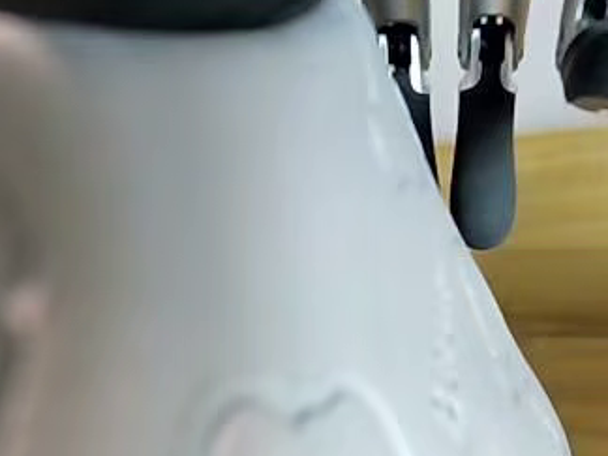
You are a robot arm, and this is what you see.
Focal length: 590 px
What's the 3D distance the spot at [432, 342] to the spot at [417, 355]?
0.5 cm
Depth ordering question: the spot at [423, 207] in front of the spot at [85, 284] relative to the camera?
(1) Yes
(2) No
2
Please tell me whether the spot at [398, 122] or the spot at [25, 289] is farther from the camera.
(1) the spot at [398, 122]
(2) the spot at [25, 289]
1
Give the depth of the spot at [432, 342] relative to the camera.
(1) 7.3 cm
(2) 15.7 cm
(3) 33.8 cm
1
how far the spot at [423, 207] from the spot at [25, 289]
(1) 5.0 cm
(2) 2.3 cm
1
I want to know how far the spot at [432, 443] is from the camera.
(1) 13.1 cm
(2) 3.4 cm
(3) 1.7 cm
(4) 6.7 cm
4
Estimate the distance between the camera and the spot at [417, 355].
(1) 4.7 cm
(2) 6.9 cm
2
